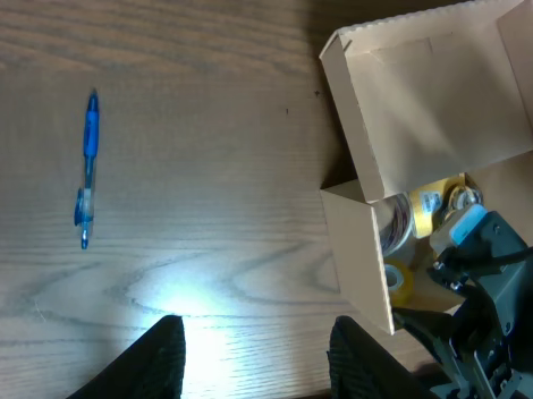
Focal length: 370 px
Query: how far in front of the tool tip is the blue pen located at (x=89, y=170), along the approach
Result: 24.9 centimetres in the pointing direction.
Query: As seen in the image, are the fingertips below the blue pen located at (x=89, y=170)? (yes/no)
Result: Yes.
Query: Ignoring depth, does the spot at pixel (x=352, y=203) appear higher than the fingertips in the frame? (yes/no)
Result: Yes.
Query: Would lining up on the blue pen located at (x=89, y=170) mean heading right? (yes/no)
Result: No
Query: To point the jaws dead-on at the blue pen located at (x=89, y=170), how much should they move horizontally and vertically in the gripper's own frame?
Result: The gripper should go 15.3 centimetres to the left and 4.9 centimetres down.
